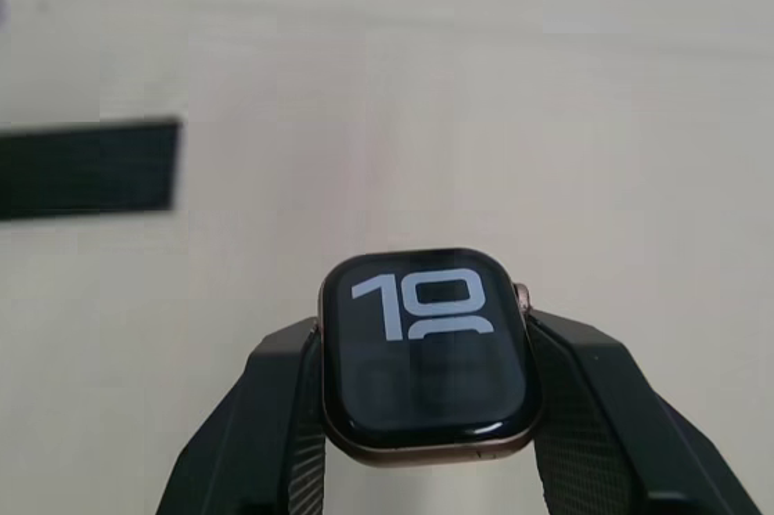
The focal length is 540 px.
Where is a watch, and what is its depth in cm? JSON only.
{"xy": [431, 381], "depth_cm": 8.5}
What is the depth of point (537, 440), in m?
0.09
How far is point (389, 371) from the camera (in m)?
0.09
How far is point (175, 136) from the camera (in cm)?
27.6
